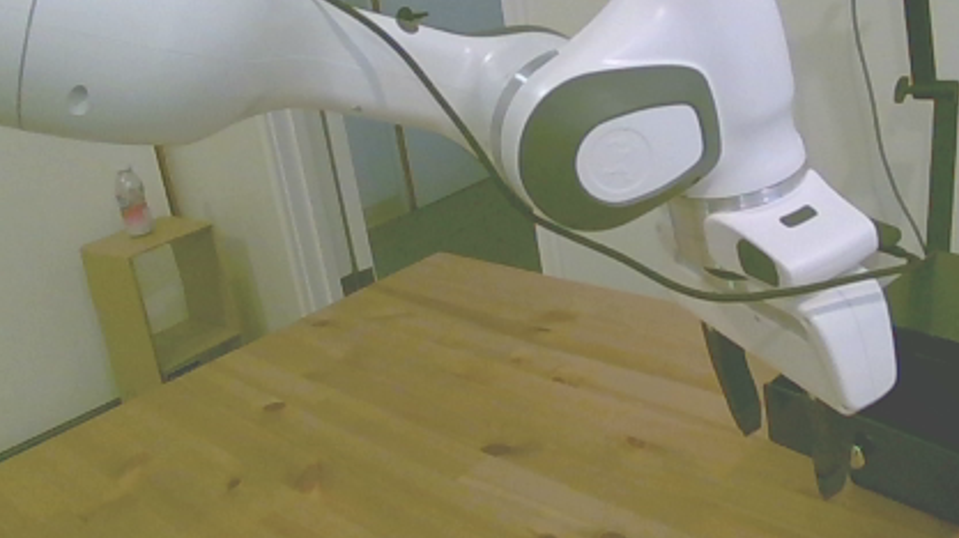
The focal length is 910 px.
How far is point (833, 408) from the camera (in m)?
0.539
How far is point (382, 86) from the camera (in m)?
0.526
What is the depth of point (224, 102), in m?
0.407
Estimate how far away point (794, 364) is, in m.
0.530
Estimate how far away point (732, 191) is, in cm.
50.5
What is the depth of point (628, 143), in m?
0.455
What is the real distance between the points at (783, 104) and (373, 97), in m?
0.232
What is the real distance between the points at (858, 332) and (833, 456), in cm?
11.8
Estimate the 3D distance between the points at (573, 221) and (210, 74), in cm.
18.8
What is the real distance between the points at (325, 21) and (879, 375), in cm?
35.7
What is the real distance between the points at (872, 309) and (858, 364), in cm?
3.0
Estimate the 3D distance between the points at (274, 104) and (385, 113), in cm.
7.3
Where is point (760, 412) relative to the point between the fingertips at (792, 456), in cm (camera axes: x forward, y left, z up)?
3.3, 1.5, 2.0
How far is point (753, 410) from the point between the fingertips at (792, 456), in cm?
4.3
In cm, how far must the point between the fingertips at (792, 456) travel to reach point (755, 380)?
5.6
